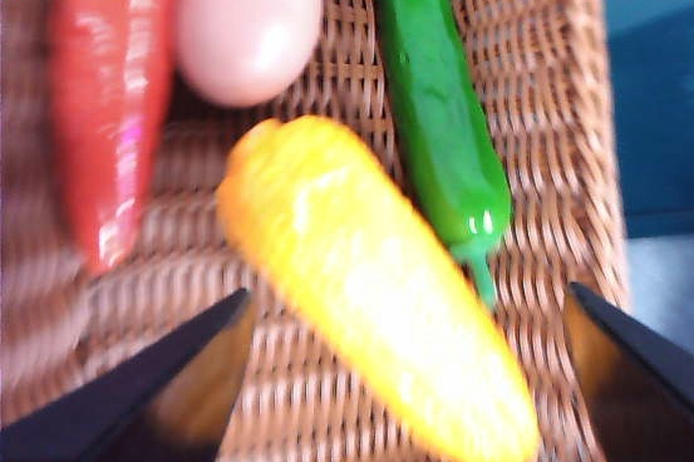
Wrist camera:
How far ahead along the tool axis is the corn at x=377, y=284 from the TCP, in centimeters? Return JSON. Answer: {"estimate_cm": 3.4}
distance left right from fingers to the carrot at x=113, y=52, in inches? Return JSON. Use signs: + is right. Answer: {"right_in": -3.2}
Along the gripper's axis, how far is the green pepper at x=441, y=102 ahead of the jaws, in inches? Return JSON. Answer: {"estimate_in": 3.3}
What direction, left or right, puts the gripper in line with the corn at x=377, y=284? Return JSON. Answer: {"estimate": "left"}
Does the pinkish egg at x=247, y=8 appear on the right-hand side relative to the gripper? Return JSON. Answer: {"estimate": false}
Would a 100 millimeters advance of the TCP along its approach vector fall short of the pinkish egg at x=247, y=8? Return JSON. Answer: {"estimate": false}
